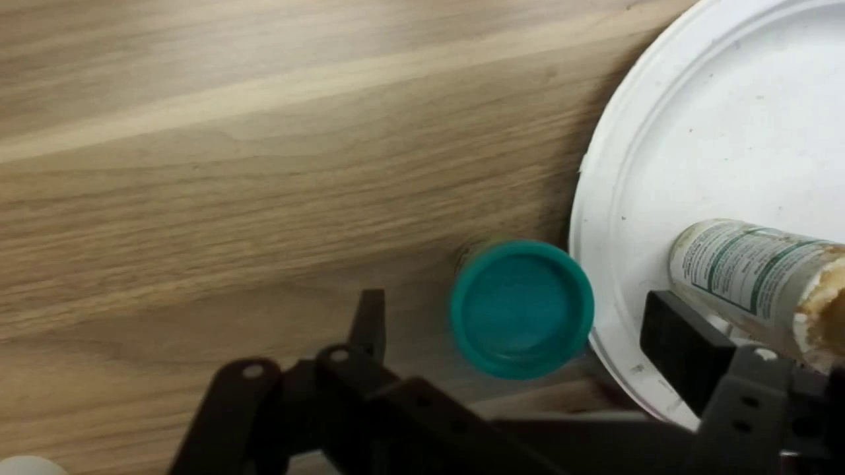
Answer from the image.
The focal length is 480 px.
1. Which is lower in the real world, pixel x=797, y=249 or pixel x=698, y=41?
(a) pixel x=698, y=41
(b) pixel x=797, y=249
a
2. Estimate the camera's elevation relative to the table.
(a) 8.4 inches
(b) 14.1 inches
a
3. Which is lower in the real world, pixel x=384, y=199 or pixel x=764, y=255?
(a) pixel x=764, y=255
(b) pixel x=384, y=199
b
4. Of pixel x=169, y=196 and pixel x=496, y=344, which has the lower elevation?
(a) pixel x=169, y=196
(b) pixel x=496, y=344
a
